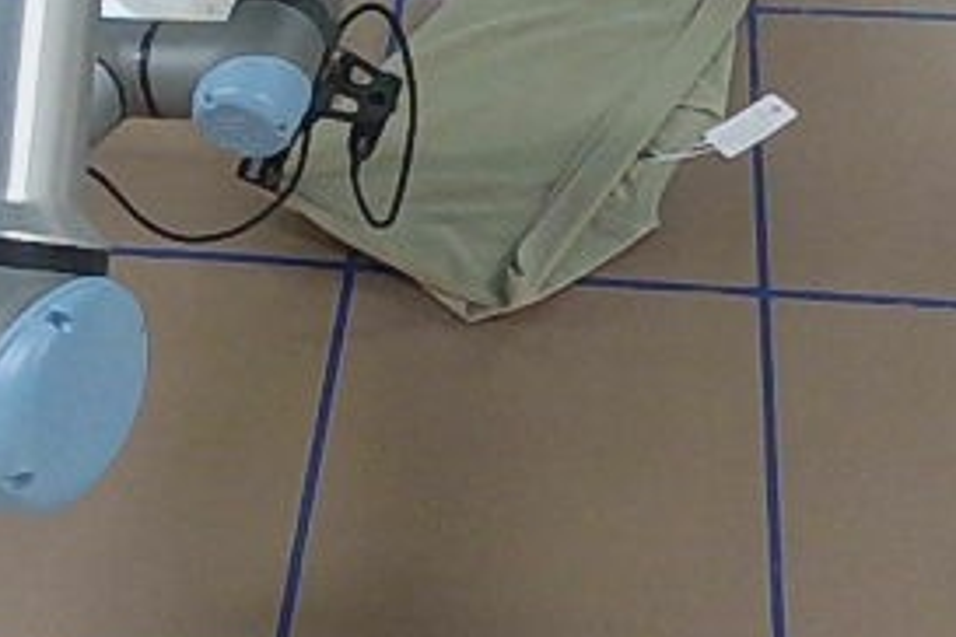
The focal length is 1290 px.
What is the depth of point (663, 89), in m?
1.375
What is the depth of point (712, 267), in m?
1.253
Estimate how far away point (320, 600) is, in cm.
105.6
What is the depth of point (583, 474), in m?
1.120
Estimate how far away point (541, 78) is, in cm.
138.2
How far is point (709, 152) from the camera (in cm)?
133.6
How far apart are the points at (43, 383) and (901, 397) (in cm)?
81.1
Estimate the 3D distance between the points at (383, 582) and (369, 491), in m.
0.086
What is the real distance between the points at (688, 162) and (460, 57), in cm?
27.6
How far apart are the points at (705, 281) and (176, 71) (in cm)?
54.3
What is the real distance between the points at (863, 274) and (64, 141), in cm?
83.0
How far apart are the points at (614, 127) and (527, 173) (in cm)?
11.1
